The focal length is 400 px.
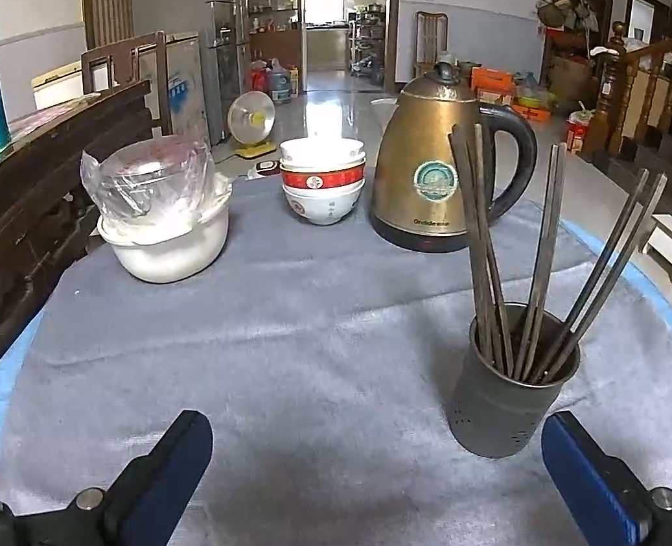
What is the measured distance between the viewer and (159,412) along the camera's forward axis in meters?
0.318

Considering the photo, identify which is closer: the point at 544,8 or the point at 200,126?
the point at 200,126

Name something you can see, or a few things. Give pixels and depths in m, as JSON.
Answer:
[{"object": "electric kettle", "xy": [440, 168], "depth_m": 0.443}, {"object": "dining table", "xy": [310, 323], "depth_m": 0.405}]

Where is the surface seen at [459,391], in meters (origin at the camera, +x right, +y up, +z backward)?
(0.092, -0.088, -0.277)

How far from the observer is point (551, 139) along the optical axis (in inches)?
121.53

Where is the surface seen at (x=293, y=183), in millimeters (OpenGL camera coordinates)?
(-57, 118, -515)

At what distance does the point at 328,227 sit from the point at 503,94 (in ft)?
13.025

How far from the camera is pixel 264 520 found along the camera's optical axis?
241 millimetres

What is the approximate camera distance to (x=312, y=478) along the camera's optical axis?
0.270 meters

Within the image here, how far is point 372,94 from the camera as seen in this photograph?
421.6 centimetres

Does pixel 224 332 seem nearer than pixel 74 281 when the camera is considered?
Yes

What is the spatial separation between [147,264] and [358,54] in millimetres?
4722

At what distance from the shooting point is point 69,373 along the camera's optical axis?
347 mm

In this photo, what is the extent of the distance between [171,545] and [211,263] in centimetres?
35.0

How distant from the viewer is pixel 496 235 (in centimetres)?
54.1

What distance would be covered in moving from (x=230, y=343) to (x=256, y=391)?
0.228 ft

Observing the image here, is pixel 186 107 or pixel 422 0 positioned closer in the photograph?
pixel 186 107

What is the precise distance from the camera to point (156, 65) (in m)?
1.263
